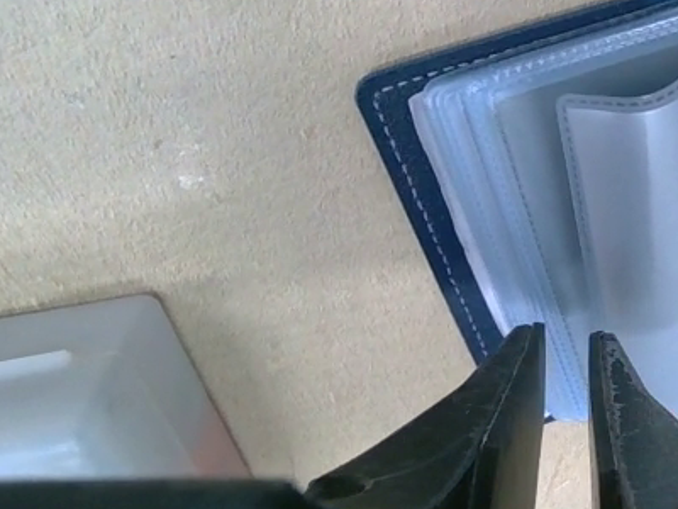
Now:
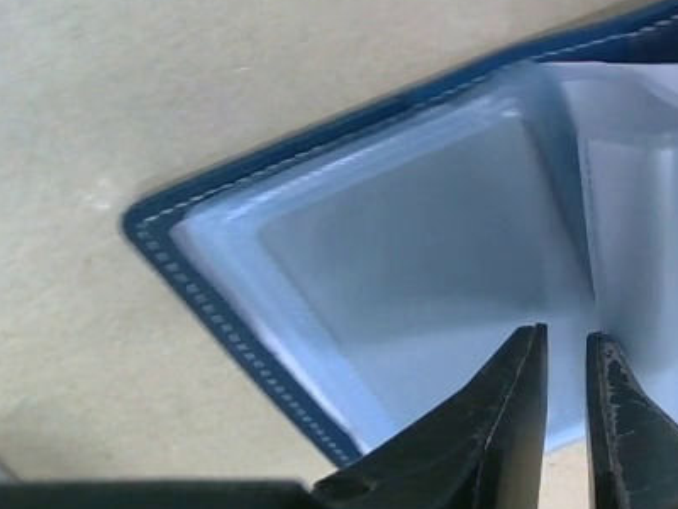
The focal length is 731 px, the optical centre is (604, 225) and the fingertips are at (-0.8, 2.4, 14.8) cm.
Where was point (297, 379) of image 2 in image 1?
[478, 280]
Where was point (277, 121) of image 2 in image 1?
[517, 7]
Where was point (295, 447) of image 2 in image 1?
[449, 360]
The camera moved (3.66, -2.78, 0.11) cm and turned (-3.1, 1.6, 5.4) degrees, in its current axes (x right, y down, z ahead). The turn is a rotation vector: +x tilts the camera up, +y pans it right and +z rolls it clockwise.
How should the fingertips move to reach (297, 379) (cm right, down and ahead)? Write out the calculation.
Same point in image 1: (478, 280)
Lens distortion: small
With the camera's turn undone = (478, 280) rotated by (3.1, -1.6, -5.4) degrees = (461, 253)
Shift in x = 461 - 297 = 164 px
Pixels from centre = 461 - 604 = -143 px
Depth = (focal length × move right - pixels from centre × move ahead) / shift = (731 × 3.66 - (-143) × 0.11) / 164 = (2675.46 - (-15.73)) / 164 = 2691.19 / 164 = 16.4 cm
Right of the camera = (x - centre x) × depth / focal length = (297 - 604) × 16.4 / 731 = -6.9 cm
Down from the camera = (y - centre y) × depth / focal length = (379 - 225) × 16.4 / 731 = 3.5 cm
Offset = (right, down, depth) - fingertips = (-6.9, 3.5, 16.4) - (-0.8, 2.4, 14.8) = (-6.1, 1.1, 1.6) cm
Between the fingers? no
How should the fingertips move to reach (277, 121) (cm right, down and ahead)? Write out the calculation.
Same point in image 1: (517, 7)
Lens distortion: small
With the camera's turn undone = (517, 7) rotated by (3.1, -1.6, -5.4) degrees = (472, -27)
Shift in x = 472 - 277 = 195 px
Pixels from centre = 472 - 604 = -132 px
Depth = (focal length × move right - pixels from centre × move ahead) / shift = (731 × 3.66 - (-132) × 0.11) / 195 = (2675.46 - (-14.52)) / 195 = 2689.98 / 195 = 13.8 cm
Right of the camera = (x - centre x) × depth / focal length = (277 - 604) × 13.8 / 731 = -6.2 cm
Down from the camera = (y - centre y) × depth / focal length = (121 - 225) × 13.8 / 731 = -2.0 cm
Offset = (right, down, depth) - fingertips = (-6.2, -2.0, 13.8) - (-0.8, 2.4, 14.8) = (-5.4, -4.4, -1.0) cm
Between the fingers? no
